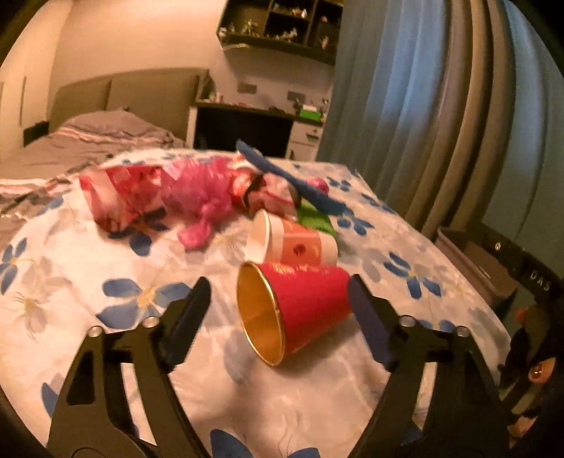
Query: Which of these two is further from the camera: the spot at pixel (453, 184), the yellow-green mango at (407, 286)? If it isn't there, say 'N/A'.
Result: N/A
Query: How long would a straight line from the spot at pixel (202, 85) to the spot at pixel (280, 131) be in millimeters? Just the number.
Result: 803
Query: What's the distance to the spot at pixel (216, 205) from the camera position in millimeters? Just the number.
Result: 280
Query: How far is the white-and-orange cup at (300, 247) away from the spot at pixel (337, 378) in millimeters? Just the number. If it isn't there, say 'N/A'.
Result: 123
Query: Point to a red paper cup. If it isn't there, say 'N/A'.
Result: (303, 310)
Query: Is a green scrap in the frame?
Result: Yes
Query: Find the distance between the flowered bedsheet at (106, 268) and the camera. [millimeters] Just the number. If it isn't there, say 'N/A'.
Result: 172
